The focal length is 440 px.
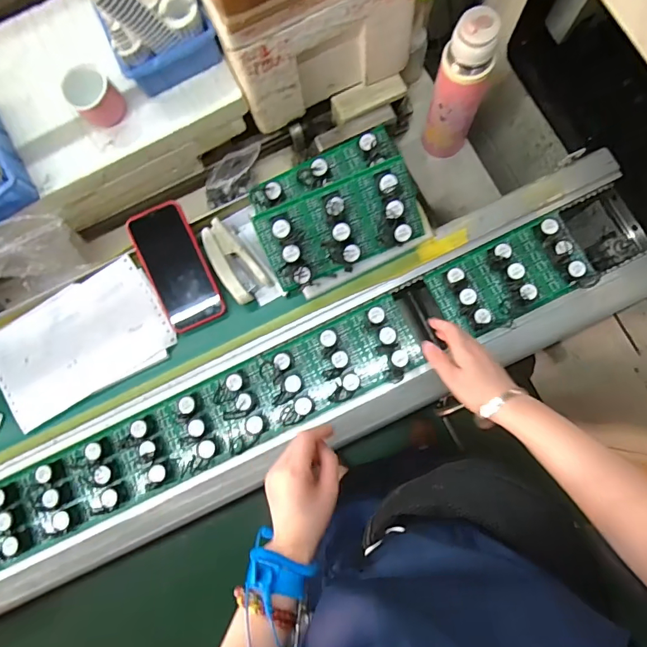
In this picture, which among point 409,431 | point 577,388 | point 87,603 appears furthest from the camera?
point 87,603

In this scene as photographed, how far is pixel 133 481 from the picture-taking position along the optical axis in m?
0.58

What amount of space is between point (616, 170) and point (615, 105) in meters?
0.32

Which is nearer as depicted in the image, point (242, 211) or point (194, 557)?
point (242, 211)

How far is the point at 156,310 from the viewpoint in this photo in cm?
59.3

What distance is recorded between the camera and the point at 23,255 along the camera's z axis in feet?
1.95

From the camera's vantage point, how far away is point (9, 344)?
23.24 inches

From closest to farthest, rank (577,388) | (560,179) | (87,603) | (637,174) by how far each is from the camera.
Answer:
1. (560,179)
2. (637,174)
3. (577,388)
4. (87,603)

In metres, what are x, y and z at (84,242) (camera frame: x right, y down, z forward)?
(-0.381, -0.129, 0.706)

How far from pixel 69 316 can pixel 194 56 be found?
0.39 meters

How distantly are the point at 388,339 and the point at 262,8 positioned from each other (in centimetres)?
40.1

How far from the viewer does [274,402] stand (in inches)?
22.72

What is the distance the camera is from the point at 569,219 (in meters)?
0.72

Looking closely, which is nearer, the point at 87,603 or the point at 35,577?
the point at 35,577

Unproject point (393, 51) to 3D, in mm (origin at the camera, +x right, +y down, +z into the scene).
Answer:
(101, -394, 639)

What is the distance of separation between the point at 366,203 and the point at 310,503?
13.97 inches

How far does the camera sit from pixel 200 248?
1.934 feet

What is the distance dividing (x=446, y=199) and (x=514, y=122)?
198 millimetres

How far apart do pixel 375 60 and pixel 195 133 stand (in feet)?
0.93

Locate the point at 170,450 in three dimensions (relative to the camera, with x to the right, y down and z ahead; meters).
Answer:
(-0.200, 0.166, 0.577)

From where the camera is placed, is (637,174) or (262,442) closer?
(262,442)

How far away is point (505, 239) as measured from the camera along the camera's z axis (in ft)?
1.97

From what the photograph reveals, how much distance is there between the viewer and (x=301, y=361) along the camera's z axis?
1.926 ft
